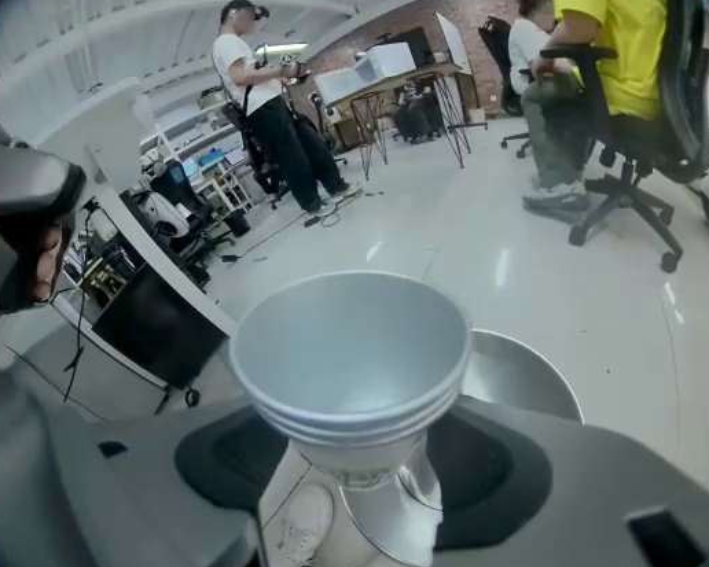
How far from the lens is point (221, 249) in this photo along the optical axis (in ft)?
7.105

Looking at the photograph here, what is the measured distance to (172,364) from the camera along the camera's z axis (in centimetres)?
68.1

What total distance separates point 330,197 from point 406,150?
1.368 metres

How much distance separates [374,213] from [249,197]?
2916mm

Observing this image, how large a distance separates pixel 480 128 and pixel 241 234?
11.335 feet

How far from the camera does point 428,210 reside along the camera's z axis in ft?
3.330

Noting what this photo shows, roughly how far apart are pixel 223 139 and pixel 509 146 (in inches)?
173.90

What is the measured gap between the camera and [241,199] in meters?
3.142

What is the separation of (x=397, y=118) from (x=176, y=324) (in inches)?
130.73

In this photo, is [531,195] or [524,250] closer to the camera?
[524,250]

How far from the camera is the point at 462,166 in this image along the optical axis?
1.325m

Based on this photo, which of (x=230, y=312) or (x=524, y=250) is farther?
(x=230, y=312)

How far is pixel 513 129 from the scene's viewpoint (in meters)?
1.807

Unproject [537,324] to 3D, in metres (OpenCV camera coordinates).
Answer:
(0.460, 0.100, 0.410)

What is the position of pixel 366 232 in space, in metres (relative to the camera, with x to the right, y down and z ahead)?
(0.062, -0.271, 1.081)

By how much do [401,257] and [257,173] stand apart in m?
2.518

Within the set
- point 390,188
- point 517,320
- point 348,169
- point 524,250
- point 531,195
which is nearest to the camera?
point 517,320

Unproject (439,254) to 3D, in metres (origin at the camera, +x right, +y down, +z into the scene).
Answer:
(0.315, -0.109, 0.737)

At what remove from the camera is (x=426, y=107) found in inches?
86.02

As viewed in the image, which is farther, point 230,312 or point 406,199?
point 406,199

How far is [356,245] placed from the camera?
40.19 inches

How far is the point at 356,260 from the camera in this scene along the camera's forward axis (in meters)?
0.919

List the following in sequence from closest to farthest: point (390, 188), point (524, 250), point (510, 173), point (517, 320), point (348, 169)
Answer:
1. point (517, 320)
2. point (524, 250)
3. point (510, 173)
4. point (390, 188)
5. point (348, 169)
